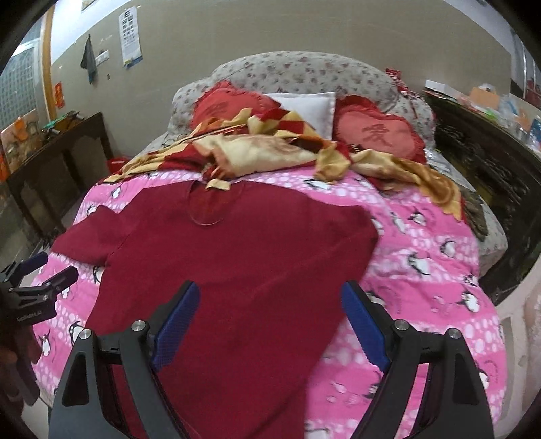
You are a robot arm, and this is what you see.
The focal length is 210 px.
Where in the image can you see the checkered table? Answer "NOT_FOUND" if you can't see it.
NOT_FOUND
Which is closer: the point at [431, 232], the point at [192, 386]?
point at [192, 386]
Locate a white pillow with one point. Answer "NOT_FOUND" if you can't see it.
[304, 108]
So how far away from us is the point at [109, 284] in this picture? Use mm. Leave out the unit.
269
